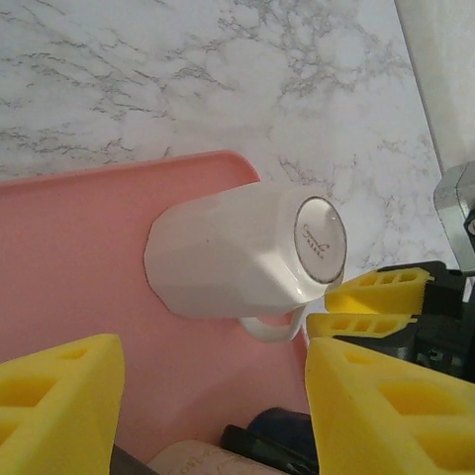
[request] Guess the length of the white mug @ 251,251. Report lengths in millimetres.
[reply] 124mm
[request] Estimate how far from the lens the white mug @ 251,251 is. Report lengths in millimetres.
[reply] 186mm
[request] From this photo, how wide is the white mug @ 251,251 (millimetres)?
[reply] 79mm
